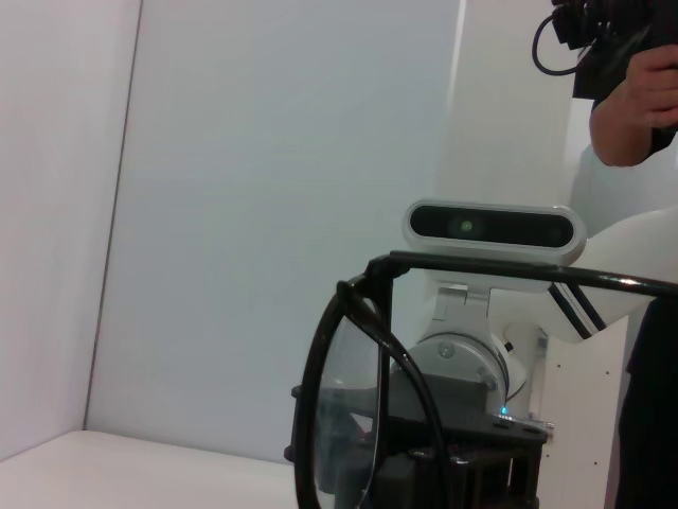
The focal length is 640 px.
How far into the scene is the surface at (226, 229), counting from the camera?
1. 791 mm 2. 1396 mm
1
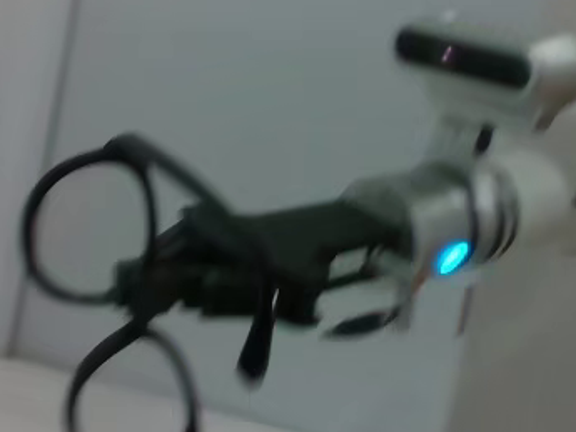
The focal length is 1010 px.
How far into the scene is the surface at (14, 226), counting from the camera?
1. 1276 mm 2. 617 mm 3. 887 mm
3
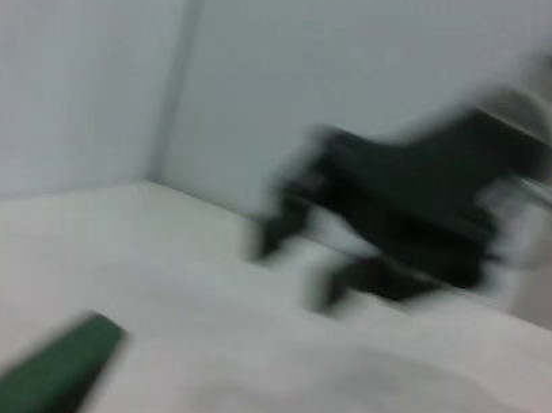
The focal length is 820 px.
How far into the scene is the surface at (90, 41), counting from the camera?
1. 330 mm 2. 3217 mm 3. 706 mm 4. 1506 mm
3
